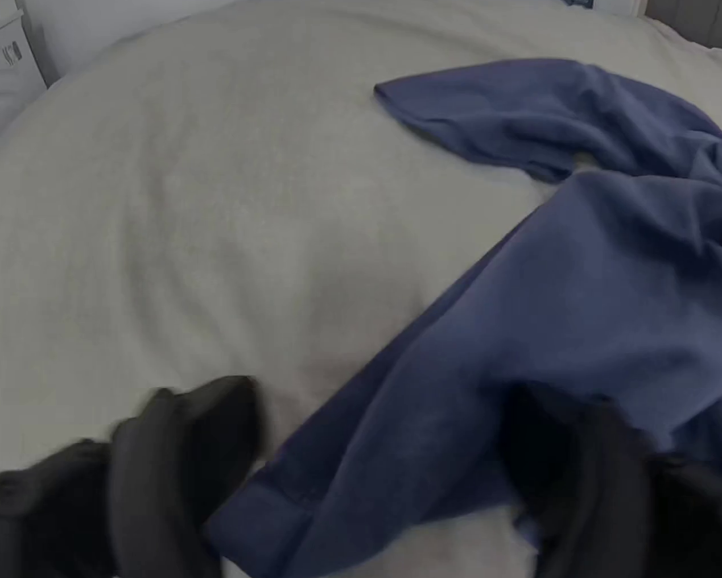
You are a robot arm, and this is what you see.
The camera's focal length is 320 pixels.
Pixel column 422, row 264 lies at roughly 13 centimetres from the camera.
Pixel column 395, row 348 lies at roughly 11 centimetres from the camera.
Pixel column 324, row 245 lies at roughly 14 centimetres from the camera.
